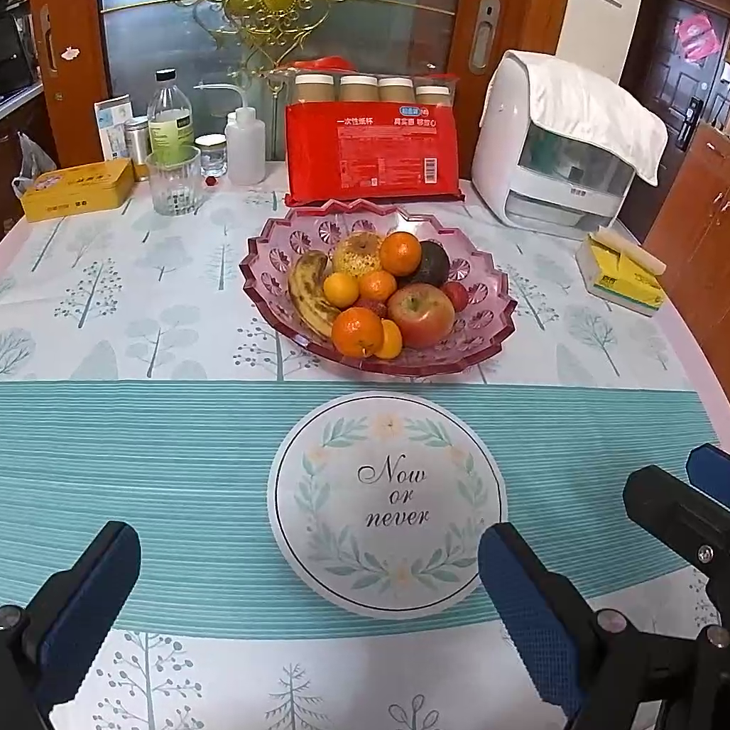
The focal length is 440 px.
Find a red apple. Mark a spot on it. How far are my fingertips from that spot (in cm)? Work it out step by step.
Where the fingertips would meet: at (303, 520), depth ≈ 13.1 cm
Red apple: at (422, 314), depth ≈ 39.5 cm
Ahead = object depth - fingertip depth = 39.5 - 13.1 = 26.4 cm
Right of the fingertips ≈ 11.2 cm
Down from the fingertips ≈ -12.1 cm
Total distance = √(ahead² + right² + down²) = √(26.4² + 11.2² + (-12.1)²) = 31.1 cm
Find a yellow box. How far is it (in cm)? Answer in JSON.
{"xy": [95, 186], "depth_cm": 56.4}
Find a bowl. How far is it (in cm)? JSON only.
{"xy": [482, 327], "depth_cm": 40.4}
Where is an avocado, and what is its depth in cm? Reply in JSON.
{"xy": [434, 263], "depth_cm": 43.2}
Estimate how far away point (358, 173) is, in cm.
56.3
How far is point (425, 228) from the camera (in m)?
0.48
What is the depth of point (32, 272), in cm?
50.4
